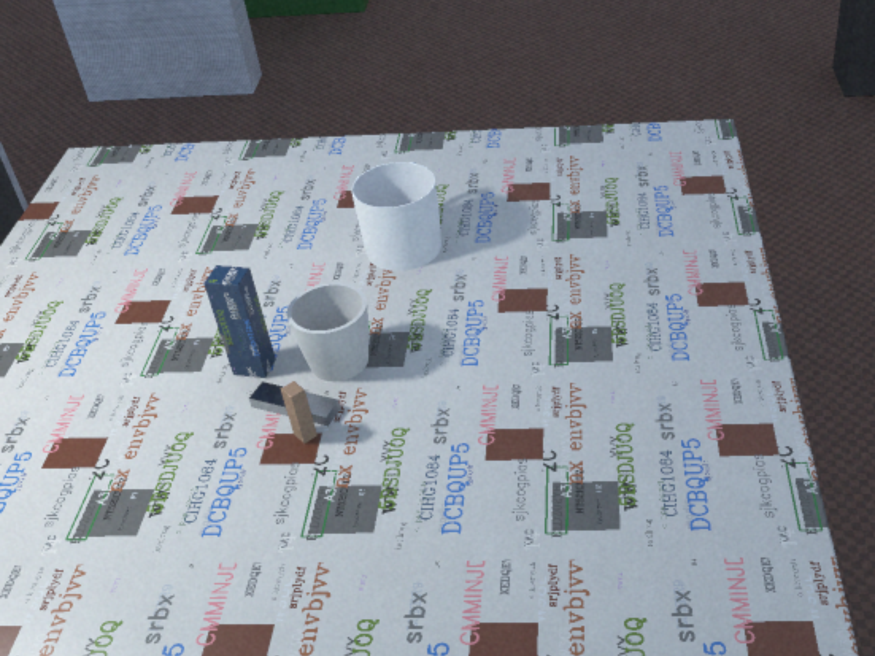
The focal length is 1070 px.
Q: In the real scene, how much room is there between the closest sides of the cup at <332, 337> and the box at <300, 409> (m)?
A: 0.051
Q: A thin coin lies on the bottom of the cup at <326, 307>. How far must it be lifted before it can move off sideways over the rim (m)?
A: 0.063
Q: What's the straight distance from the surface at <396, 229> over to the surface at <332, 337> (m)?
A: 0.178
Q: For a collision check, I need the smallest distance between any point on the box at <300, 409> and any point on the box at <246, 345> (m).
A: 0.083
